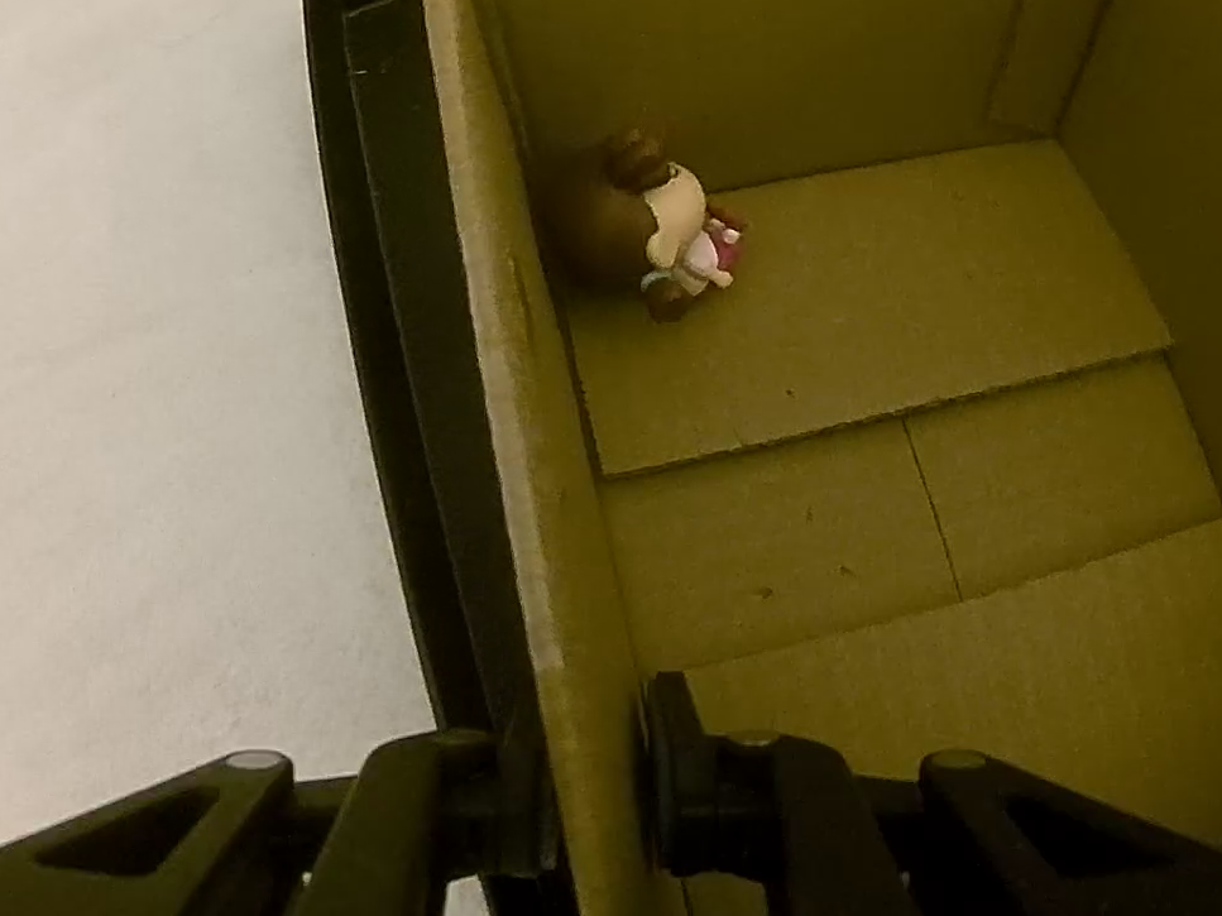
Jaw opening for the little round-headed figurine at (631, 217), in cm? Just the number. 4.1
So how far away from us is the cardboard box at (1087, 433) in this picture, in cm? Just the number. 19.8
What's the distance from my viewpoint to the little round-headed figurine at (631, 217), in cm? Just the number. 19.1
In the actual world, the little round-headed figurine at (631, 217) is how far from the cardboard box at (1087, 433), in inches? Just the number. 4.5
